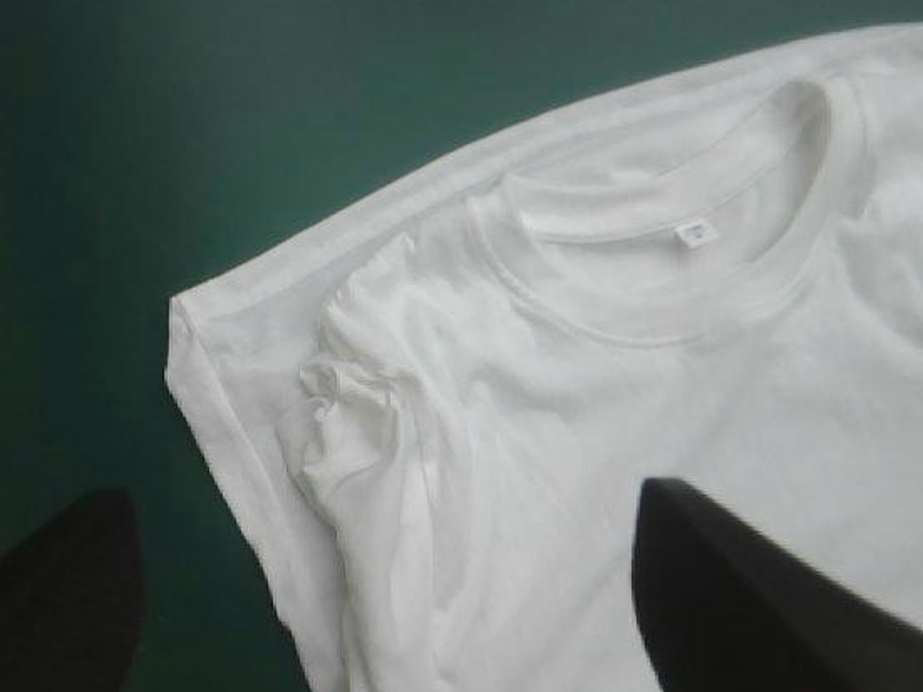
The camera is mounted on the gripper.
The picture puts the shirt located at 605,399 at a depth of 37.5 cm.
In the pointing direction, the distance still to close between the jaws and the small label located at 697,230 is 27.9 cm.
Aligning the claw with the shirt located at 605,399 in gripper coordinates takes 10.2 cm right and 9.3 cm down.
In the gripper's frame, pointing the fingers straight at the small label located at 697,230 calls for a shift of 15.0 cm right and 2.5 cm down.
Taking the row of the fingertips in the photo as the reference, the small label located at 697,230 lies above it.
